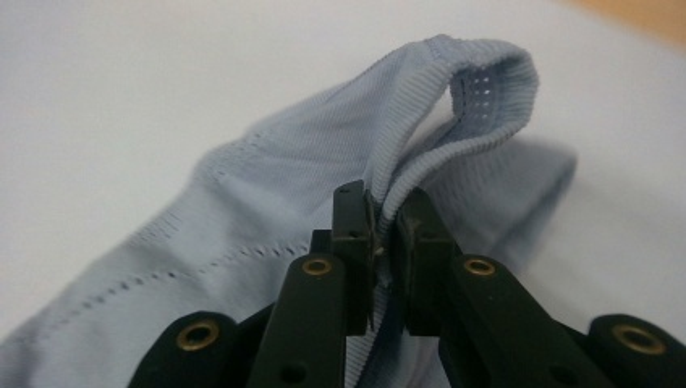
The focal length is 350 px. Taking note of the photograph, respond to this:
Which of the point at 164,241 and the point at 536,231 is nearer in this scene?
the point at 536,231

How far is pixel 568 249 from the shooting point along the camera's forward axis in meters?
0.13

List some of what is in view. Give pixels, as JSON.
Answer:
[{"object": "cloth", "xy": [452, 104]}]

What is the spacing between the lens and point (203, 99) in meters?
0.19

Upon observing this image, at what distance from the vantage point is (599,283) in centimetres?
12.1

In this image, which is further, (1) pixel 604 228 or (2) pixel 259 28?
(2) pixel 259 28

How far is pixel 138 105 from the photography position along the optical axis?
19.9 centimetres

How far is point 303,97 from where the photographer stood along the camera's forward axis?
180 mm

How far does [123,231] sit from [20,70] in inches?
6.53

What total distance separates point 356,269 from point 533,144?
0.10 metres

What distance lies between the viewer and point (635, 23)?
0.19m

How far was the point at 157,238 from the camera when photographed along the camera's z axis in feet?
0.48

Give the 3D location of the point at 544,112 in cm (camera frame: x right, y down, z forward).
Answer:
(8.9, -3.6, 15.4)

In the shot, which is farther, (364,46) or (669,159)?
(364,46)

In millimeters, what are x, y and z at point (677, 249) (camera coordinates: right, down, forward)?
(117, 20, 122)

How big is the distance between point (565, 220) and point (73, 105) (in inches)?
10.32

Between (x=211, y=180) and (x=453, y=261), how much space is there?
12.6 centimetres

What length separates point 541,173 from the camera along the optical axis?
0.13m
